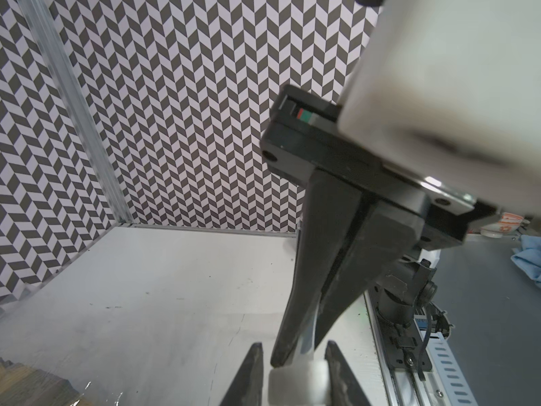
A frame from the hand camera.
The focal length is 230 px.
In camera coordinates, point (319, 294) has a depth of 9.3 cm.
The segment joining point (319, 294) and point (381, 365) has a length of 36.7 cm.
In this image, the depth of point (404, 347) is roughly 35.8 cm.
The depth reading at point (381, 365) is 35.1 cm.
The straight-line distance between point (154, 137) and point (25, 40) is 26.9 cm.
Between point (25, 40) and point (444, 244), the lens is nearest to point (444, 244).
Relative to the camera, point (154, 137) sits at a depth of 62.2 cm.
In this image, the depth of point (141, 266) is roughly 53.5 cm.
